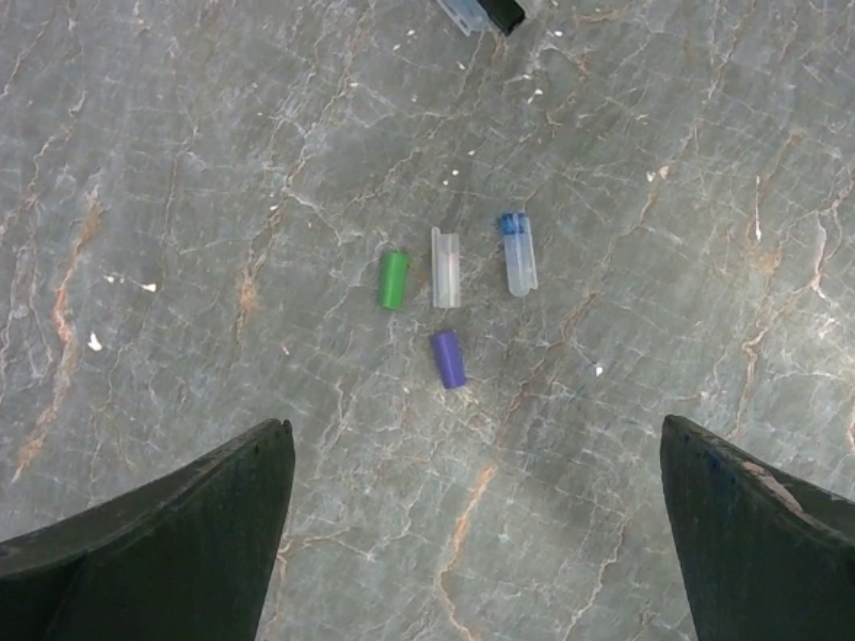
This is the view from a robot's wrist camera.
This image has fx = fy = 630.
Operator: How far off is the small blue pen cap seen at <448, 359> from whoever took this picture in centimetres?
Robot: 34.0 cm
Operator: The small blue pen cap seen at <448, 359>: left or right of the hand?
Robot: left
